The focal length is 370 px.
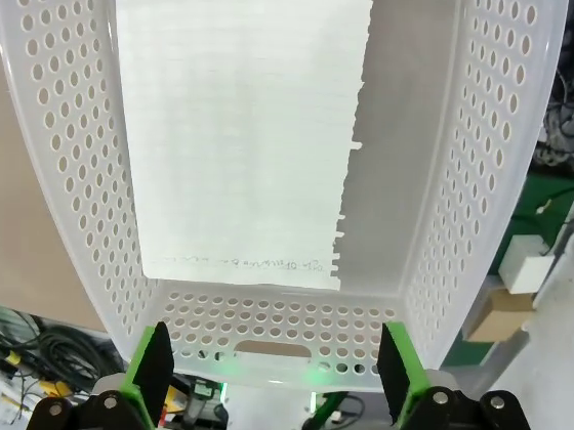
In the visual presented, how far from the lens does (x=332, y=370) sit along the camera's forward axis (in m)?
0.236

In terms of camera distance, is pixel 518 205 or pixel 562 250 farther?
pixel 562 250

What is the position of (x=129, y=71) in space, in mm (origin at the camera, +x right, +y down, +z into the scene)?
(-89, -82, 187)

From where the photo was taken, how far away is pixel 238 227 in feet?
0.803

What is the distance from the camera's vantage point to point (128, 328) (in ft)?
0.761

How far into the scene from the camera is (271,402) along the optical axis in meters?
0.502

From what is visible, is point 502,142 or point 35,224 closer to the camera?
point 502,142

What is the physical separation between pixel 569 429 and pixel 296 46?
1779 mm

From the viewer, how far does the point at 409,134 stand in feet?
0.647

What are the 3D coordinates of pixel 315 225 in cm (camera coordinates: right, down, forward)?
(1.8, 0.7, 24.1)

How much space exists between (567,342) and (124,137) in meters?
1.670

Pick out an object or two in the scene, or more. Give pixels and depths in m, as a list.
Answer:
- basket (52, 178): 0.152 m

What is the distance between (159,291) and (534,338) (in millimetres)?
1720

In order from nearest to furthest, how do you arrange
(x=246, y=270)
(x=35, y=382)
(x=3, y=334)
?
(x=246, y=270)
(x=3, y=334)
(x=35, y=382)

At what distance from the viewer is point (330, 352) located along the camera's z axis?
0.798 ft

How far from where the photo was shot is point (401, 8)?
6.20 inches

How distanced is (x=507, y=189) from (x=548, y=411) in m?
1.767

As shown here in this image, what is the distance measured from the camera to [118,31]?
0.173 m
